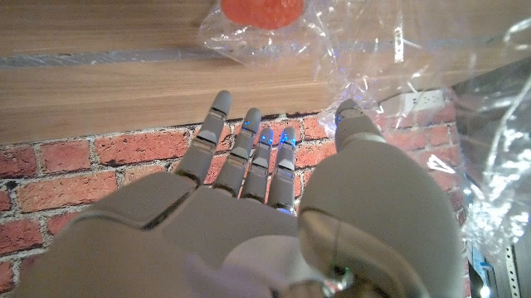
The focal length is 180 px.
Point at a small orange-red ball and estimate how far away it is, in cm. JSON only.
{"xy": [260, 11], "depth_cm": 14.6}
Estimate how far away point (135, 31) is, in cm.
14.7
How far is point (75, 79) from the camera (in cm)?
19.4
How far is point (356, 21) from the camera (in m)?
0.177
